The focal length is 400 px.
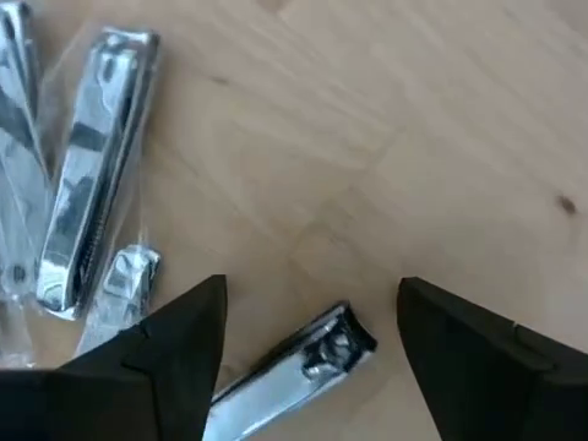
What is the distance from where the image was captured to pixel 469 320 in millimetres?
78

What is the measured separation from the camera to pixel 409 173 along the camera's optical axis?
9.5 cm

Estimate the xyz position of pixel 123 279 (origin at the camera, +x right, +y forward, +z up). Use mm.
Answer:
(-44, 99, -15)

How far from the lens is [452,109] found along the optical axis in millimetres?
94

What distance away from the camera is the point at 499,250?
97mm

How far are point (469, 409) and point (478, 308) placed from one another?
0.020m

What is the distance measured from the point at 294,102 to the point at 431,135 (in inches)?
1.30

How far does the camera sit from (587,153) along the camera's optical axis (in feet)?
0.309

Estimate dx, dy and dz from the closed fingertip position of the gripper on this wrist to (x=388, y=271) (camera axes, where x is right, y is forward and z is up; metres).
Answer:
(0.019, -0.012, 0.007)

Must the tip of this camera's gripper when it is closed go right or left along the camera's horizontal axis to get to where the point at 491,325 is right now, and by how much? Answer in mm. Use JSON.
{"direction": "right", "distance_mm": 33}

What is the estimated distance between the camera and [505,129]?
0.094m

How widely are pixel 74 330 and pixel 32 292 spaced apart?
1.5 cm

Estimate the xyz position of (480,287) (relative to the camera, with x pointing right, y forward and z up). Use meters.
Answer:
(0.045, 0.097, -0.016)

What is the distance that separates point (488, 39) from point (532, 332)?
2.52 inches

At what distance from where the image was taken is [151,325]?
0.237 ft

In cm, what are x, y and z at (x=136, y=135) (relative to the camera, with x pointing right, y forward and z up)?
(-3.8, 9.4, 2.1)

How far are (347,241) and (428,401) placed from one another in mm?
40

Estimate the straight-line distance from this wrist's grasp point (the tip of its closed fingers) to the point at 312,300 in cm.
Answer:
1.1

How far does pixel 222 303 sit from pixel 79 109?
0.189 ft

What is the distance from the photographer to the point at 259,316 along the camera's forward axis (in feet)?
0.324

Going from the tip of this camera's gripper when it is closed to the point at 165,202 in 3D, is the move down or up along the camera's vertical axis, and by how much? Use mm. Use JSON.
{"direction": "up", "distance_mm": 24}

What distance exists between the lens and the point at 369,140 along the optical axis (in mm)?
95
